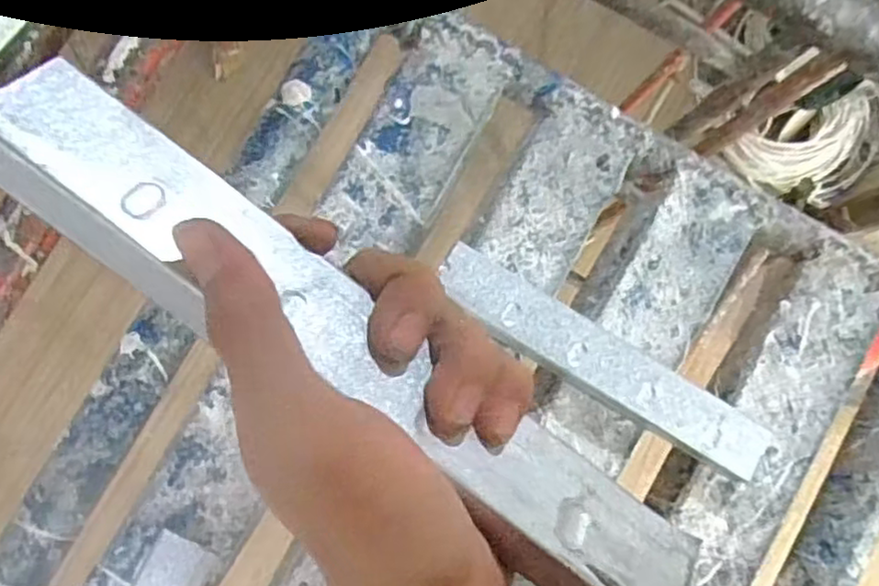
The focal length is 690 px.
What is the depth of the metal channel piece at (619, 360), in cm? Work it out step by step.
Edges: (440, 267), (760, 460)
Physical size ≈ 24.1 cm
Size in the image = √((760 - 440)² + (460 - 267)²) = 374 px
Depth = focal length · physical size / size in the image = 690 · 24.1 / 374 = 44.5 cm
